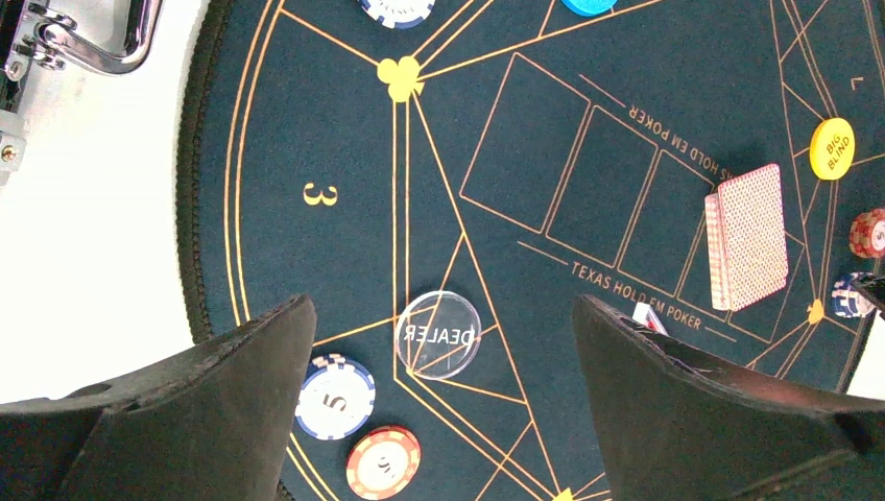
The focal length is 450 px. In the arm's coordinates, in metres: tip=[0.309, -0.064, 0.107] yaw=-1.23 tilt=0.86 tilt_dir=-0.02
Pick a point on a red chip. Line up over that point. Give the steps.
Red chip: at (382, 463)
Spot straight below the gripper: (372, 269)
Offset right in the picture ≈ 0.002 m
Offset up in the picture ≈ -0.107 m
Picture right, in the arm's axes = (cos(yaw), sin(yaw)) = (cos(-1.23), sin(-1.23)) = (0.334, -0.942)
Picture up, in the arm's axes = (-sin(yaw), cos(yaw)) = (0.942, 0.334)
Move = offset right × picture right + offset up × picture up = 0.002 × (0.334, -0.942) + (-0.107) × (0.942, 0.334) = (-0.100, -0.038) m
Target = tip + move = (0.309, -0.064) + (-0.100, -0.038) = (0.209, -0.102) m
Length of the move = √((-0.100)² + (-0.038)²) = 0.107 m
Lined up before moving (within 0.02 m)? 0.107 ≥ 0.02, so no
